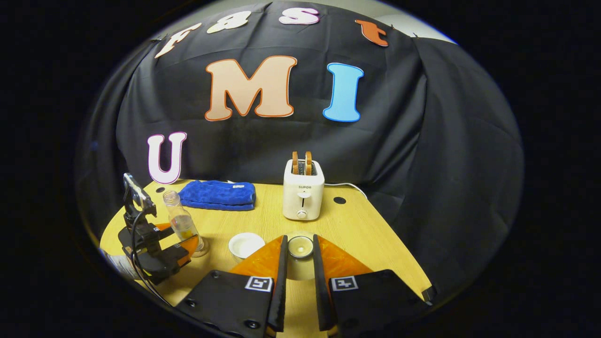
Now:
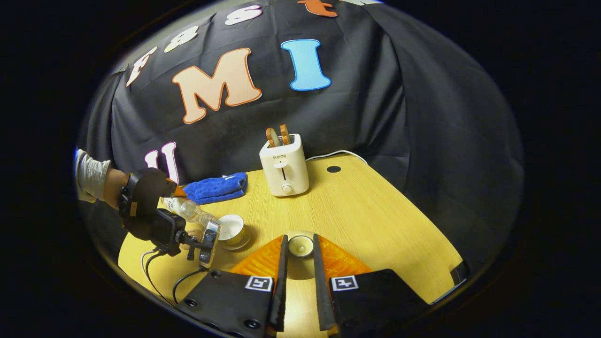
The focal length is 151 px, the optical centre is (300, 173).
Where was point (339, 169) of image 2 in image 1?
[344, 201]
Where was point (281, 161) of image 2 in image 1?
[305, 191]
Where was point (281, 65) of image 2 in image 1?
[321, 87]
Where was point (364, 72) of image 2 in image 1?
[391, 116]
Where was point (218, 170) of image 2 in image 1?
[222, 173]
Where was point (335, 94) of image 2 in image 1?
[360, 130]
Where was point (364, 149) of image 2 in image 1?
[367, 185]
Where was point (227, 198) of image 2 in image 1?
[235, 209]
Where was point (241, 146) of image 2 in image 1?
[255, 157]
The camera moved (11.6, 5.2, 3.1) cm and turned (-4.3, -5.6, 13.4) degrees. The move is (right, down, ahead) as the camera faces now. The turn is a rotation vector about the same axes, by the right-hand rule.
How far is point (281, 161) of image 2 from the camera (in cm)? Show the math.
Match in image 1: (305, 191)
Lens distortion: small
Corrected for the turn = (305, 191) rotated by (4.3, 5.6, -13.4) degrees = (322, 176)
Shift in x = 322 - 281 = 41 px
Pixels from centre = 322 - 300 = 22 px
Depth = (focal length × move right - pixels from centre × move ahead) / shift = (151 × 11.6 - 22 × 3.1) / 41 = (1751.6 - 68.2) / 41 = 1683.4 / 41 = 41.1 cm
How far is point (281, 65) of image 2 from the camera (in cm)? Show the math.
Match in image 1: (321, 87)
Lens distortion: too large to triangulate
Depth ≈ 46.5 cm
